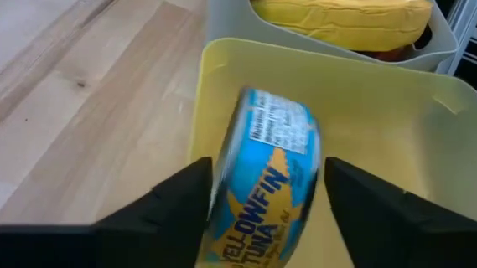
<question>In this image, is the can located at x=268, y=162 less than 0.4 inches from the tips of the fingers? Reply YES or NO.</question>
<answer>NO</answer>
